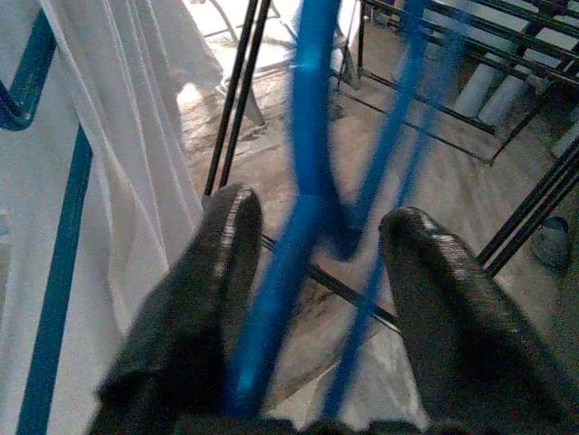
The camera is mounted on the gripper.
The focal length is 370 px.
Let me know the depth of pixel 501,291.
a. 0.035 m
b. 0.065 m
b.
Pixel 439,258 is less than 0.03 m from camera, true?
a. No
b. Yes
a.
How far apart are pixel 325,99 and pixel 431,236 in real space, point to point?
a. 0.036 m
b. 0.010 m
c. 0.019 m
d. 0.005 m
a.
please estimate depth for pixel 170,275
a. 0.030 m
b. 0.014 m
c. 0.067 m
c.
Tell me the distance between the camera and pixel 204,258.
a. 0.139 m
b. 0.033 m
c. 0.287 m
d. 0.068 m
d.
What's the distance between pixel 204,258 and pixel 325,26?
a. 0.095 m
b. 0.050 m
b.
